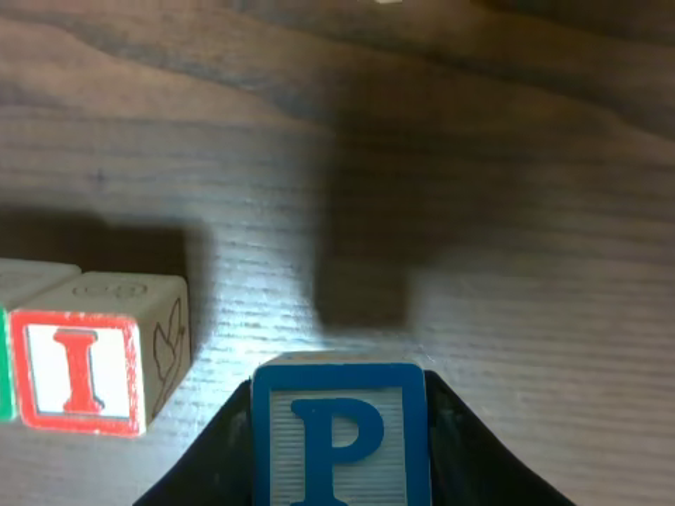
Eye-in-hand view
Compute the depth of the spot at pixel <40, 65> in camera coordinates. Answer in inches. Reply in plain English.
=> The camera is separated from the spot at pixel <40, 65> by 4.5 inches.
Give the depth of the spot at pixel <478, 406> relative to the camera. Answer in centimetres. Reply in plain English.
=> Along the camera's viewing axis, the spot at pixel <478, 406> is 13.1 centimetres out.
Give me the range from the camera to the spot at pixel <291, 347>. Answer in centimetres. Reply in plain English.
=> The range from the camera to the spot at pixel <291, 347> is 13.0 centimetres.
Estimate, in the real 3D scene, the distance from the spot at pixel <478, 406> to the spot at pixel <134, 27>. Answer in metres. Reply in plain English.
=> The Euclidean distance from the spot at pixel <478, 406> to the spot at pixel <134, 27> measures 0.137 metres.
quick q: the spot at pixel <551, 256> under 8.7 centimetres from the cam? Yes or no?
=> no
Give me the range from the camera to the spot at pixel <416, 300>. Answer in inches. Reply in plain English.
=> The spot at pixel <416, 300> lies at roughly 4.9 inches from the camera.
